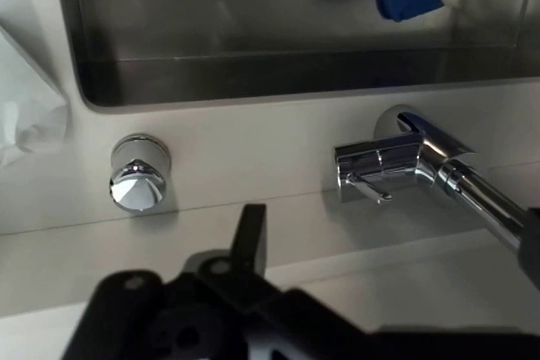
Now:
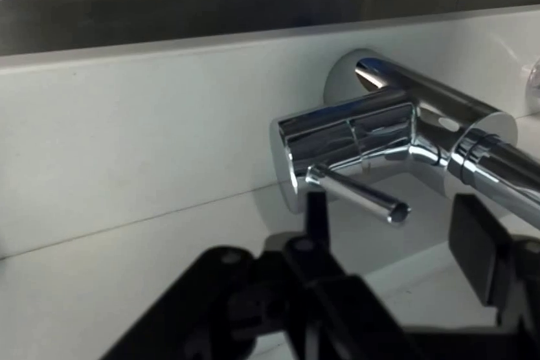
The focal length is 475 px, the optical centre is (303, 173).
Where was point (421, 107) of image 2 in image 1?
[424, 144]
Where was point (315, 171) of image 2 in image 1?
[352, 177]
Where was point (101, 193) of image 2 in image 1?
[231, 181]
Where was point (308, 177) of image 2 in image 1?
[347, 180]
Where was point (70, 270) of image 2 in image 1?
[211, 222]
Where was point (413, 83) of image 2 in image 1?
[429, 129]
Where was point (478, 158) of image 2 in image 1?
[456, 181]
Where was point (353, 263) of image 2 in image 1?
[376, 240]
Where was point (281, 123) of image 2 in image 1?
[336, 149]
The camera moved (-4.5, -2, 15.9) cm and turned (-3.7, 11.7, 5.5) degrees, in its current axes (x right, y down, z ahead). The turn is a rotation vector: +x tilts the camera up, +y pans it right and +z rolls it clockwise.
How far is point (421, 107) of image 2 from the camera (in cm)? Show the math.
Match in image 1: (424, 144)
Lens distortion: small
Corrected for the turn = (424, 144) rotated by (3.7, -11.7, -5.5) degrees = (320, 108)
Shift in x = 320 - 421 = -101 px
Pixels from centre = 320 - 303 = 17 px
Depth = (focal length * move right - pixels from centre * move ahead) / shift = (475 * (-4.5) - 17 * 15.9) / (-101) = (-2137.5 - 270.3) / (-101) = -2407.8 / (-101) = 23.8 cm
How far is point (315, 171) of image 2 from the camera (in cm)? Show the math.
Match in image 1: (352, 177)
Lens distortion: small
Corrected for the turn = (352, 177) rotated by (3.7, -11.7, -5.5) degrees = (253, 146)
Shift in x = 253 - 315 = -62 px
Pixels from centre = 253 - 303 = -50 px
Depth = (focal length * move right - pixels from centre * move ahead) / shift = (475 * (-4.5) - (-50) * 15.9) / (-62) = (-2137.5 - (-795)) / (-62) = -1342.5 / (-62) = 21.7 cm
